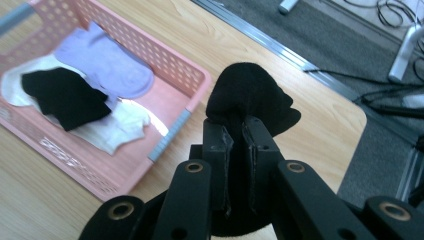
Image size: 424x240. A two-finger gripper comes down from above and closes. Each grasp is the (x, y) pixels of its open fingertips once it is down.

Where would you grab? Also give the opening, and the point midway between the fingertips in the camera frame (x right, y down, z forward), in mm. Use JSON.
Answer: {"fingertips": [[47, 121], [89, 78]], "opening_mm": 90, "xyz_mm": [-224, -33, 340]}

